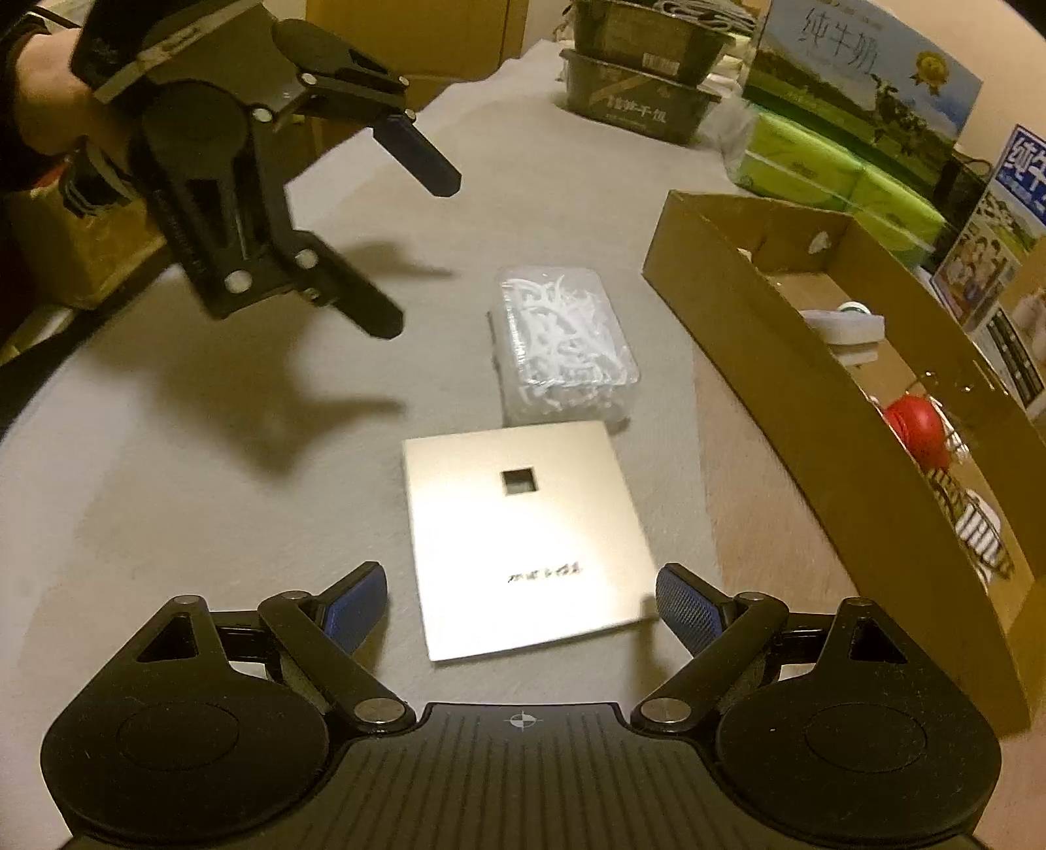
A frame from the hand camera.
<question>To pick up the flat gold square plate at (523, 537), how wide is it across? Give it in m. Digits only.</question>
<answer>0.083</answer>
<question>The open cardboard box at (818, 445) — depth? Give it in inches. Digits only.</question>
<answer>7.6</answer>
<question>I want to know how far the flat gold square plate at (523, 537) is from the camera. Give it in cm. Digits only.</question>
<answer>17.0</answer>
